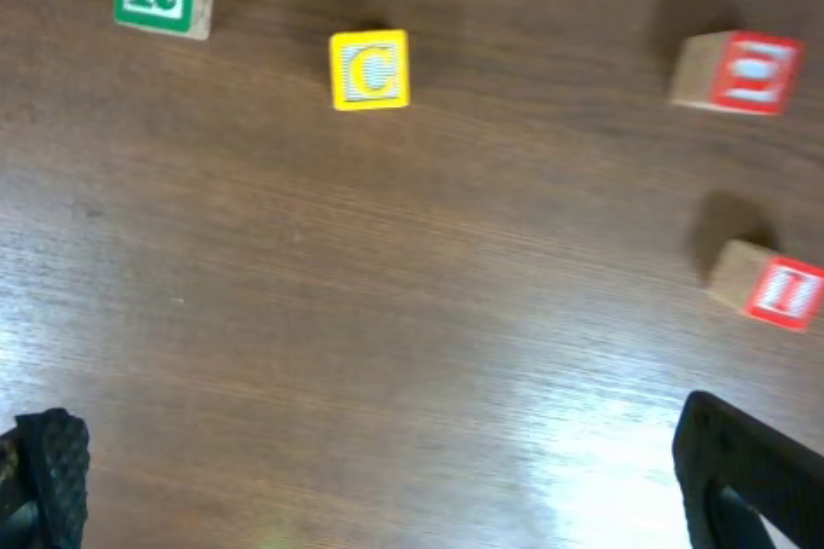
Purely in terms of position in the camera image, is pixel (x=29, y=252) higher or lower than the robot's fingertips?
higher
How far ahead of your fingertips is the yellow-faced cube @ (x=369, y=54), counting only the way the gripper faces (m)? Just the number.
0.161
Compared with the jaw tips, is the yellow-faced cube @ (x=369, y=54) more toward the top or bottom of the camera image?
top
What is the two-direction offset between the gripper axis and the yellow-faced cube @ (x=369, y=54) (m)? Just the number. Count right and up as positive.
(0.003, 0.040)
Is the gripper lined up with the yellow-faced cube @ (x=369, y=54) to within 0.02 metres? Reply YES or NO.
NO
